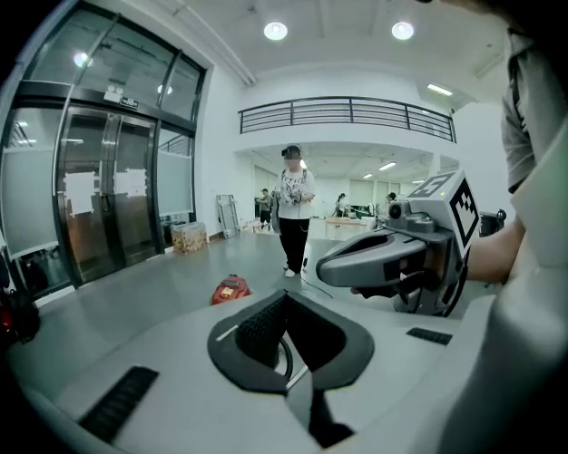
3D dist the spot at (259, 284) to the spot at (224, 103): 4.28m
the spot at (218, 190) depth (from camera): 3.17m
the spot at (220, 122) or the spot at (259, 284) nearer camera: the spot at (259, 284)
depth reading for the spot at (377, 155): 3.07m
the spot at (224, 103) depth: 2.67m
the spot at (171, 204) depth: 2.34m
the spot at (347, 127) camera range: 2.54m
